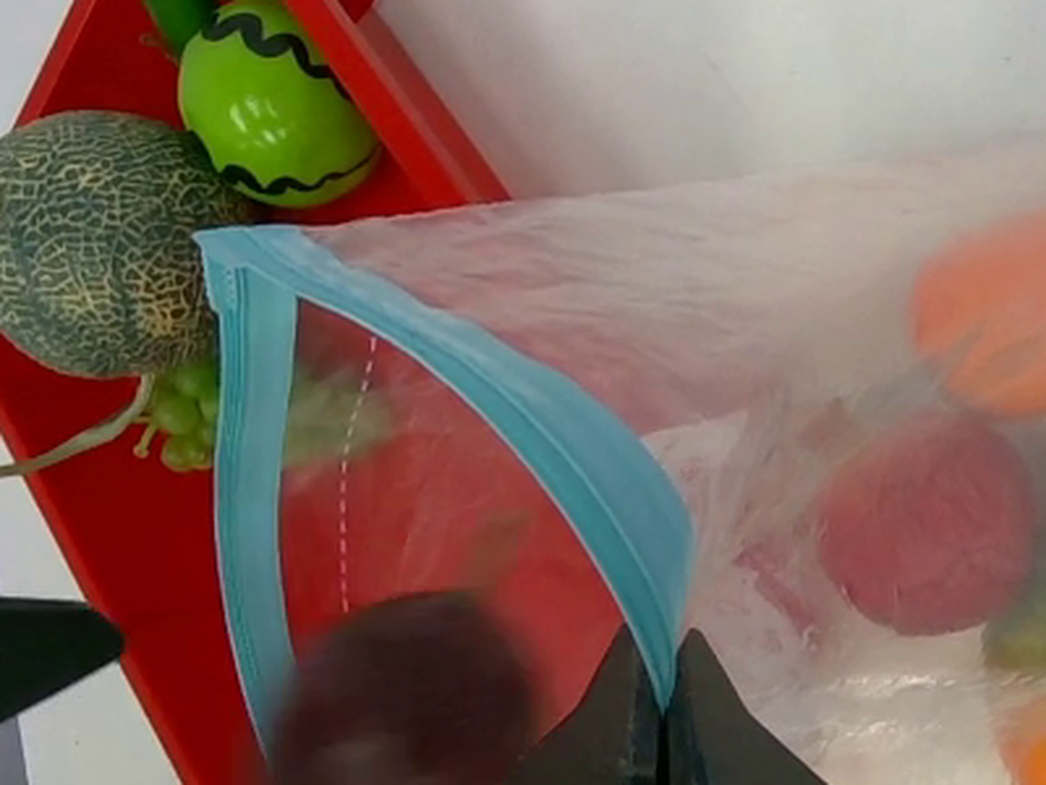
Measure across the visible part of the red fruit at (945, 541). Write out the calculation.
Real size: about 6.5 cm
Edges: (869, 448), (1000, 608)
Size in pixels = sqrt((1000 - 869)^2 + (608 - 448)^2) = 207 px
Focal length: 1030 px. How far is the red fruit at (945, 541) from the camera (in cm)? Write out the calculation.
Distance from the camera = focal length * real size / size in pixels = 1030 * 6.5 / 207 = 32.3 cm
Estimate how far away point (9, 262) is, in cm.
40.2
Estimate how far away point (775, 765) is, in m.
0.094
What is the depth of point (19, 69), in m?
0.605
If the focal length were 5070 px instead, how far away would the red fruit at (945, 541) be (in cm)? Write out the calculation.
Distance from the camera = focal length * real size / size in pixels = 5070 * 6.5 / 207 = 159.2 cm
